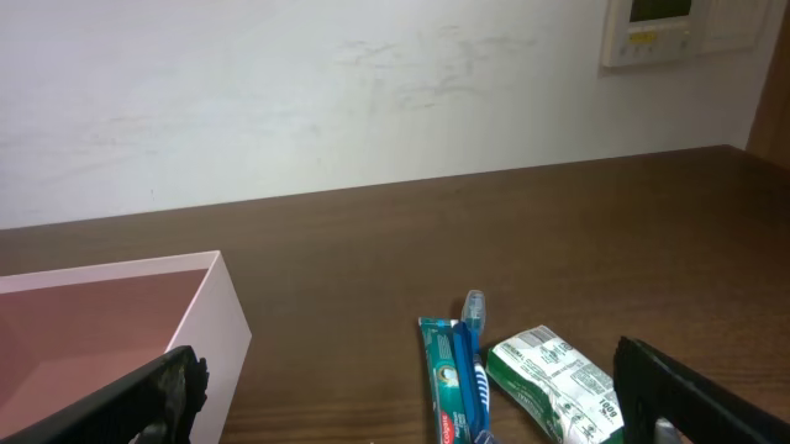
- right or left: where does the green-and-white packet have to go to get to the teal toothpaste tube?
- left
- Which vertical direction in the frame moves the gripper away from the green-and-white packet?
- up
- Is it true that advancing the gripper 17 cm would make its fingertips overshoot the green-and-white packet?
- yes
